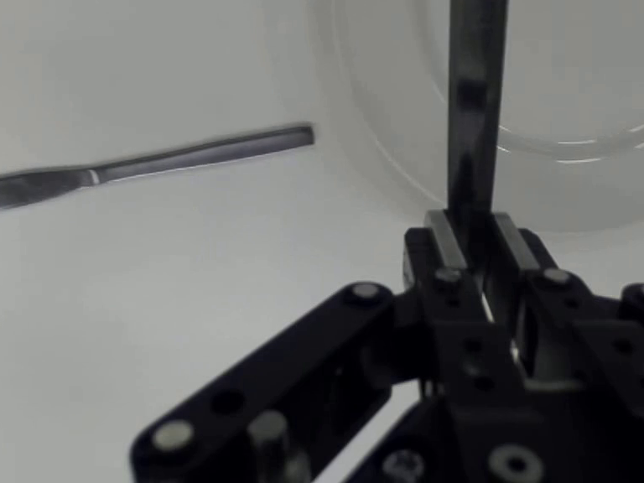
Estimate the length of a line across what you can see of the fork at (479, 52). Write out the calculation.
Physical size ≈ 1.4 cm
Endpoints: (449, 51), (504, 54)
Apparent size = √((504 − 449)² + (54 − 51)²) = 55 px
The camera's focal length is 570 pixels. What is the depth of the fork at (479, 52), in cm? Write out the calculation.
Depth = focal length × physical size ÷ apparent size = 570 × 1.4 ÷ 55 = 14.5 cm
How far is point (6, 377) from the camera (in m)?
0.341
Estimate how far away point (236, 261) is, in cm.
32.1
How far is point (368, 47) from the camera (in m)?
0.261
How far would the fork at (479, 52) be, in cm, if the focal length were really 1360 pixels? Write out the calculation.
Depth = focal length × physical size ÷ apparent size = 1360 × 1.4 ÷ 55 = 34.6 cm
